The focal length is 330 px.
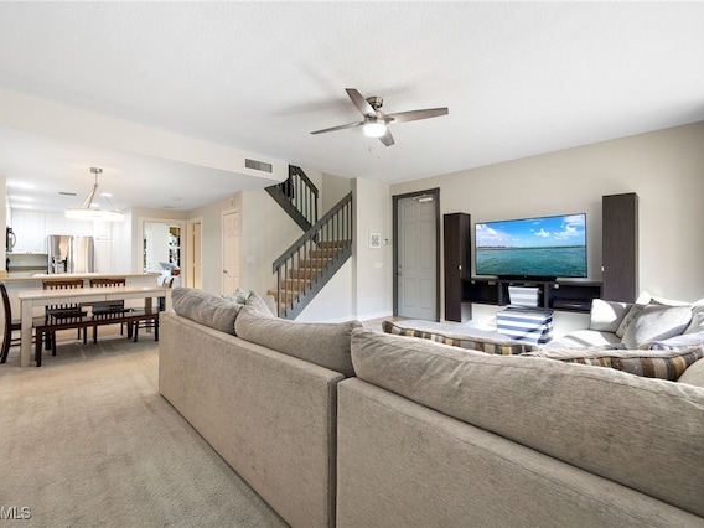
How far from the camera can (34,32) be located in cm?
222

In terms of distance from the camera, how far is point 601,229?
14.4 ft

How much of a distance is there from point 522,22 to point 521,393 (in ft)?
8.13

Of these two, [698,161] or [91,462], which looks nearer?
[91,462]

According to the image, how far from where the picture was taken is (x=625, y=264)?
13.4 ft

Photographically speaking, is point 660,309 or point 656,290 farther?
point 656,290

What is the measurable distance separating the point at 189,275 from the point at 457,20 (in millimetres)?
7979

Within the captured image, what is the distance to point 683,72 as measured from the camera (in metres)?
2.87

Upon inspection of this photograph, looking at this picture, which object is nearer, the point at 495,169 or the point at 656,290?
the point at 656,290

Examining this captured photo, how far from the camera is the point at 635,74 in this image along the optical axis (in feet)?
9.51

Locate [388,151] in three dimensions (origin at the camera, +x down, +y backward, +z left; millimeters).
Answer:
(-1607, -4811, -514)

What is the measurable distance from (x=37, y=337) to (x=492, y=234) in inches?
232

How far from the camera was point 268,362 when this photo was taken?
1.52 m

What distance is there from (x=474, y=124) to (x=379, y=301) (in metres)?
3.80

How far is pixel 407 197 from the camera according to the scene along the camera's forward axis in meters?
6.71

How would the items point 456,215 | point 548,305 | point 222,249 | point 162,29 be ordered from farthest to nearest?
point 222,249, point 456,215, point 548,305, point 162,29

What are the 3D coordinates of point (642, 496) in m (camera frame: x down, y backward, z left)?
(0.45, -0.66, -0.56)

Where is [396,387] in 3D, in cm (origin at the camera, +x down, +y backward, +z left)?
(41, -112, -14)

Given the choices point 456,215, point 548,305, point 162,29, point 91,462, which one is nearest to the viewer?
point 91,462

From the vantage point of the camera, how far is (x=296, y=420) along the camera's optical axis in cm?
134

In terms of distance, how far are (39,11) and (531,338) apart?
5541mm

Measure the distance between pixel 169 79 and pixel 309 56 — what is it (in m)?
1.27

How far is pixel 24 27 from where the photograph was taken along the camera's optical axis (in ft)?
7.13
